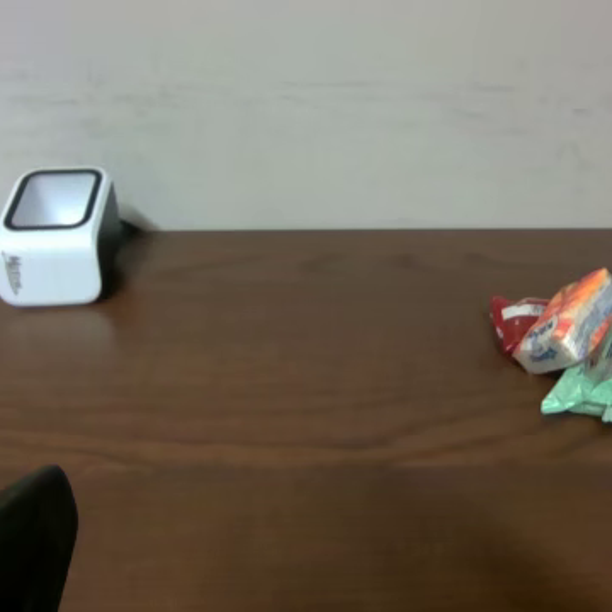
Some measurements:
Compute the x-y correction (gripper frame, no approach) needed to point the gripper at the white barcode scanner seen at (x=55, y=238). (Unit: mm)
left: 232 mm and down: 66 mm
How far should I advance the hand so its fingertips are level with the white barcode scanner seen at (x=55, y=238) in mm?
354 mm
